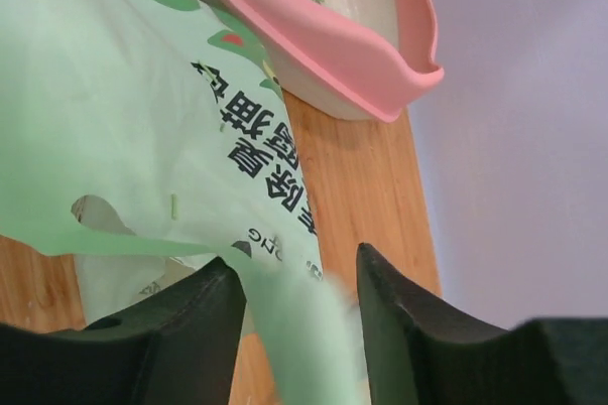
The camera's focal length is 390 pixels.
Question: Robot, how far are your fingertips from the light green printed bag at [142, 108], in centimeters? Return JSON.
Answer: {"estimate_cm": 8.3}

